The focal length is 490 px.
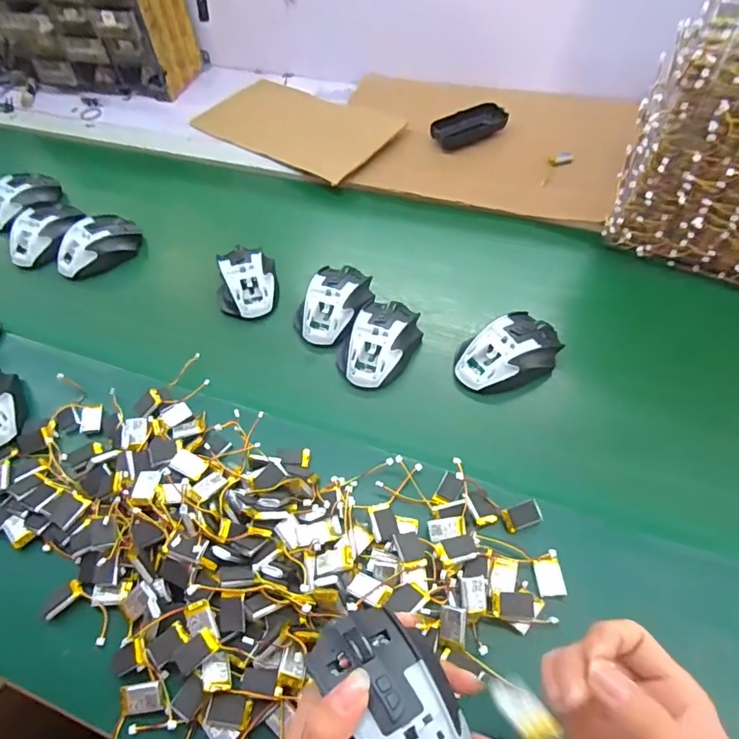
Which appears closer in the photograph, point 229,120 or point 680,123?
point 680,123

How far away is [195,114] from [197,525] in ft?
2.61

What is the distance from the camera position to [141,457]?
1.450 feet

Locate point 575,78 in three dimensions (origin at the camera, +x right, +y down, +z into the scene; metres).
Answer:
(0.358, -0.498, 0.980)

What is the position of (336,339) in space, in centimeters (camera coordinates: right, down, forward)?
(-4.1, -2.8, 56.1)

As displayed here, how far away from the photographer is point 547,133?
31.29 inches

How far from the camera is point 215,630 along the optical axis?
342mm

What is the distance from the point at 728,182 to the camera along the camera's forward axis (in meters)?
0.56

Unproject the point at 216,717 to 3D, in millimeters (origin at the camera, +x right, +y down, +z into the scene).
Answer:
(-112, 254, 310)

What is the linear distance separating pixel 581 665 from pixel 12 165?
1166 mm

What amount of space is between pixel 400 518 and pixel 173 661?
213 mm

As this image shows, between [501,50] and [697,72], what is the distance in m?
0.57

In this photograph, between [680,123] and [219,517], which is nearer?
[219,517]

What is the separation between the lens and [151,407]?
48.5 cm

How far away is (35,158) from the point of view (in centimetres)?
91.7

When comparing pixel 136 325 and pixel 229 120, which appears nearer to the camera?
pixel 136 325

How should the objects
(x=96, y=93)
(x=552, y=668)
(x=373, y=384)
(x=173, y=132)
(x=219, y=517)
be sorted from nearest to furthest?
(x=552, y=668) < (x=219, y=517) < (x=373, y=384) < (x=173, y=132) < (x=96, y=93)

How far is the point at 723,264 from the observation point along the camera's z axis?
0.61m

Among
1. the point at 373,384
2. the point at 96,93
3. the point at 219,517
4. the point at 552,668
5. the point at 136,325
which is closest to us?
the point at 552,668

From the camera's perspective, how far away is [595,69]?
0.97 m

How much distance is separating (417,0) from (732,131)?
653 millimetres

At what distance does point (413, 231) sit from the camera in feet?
2.51

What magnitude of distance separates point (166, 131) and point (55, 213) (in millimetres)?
273
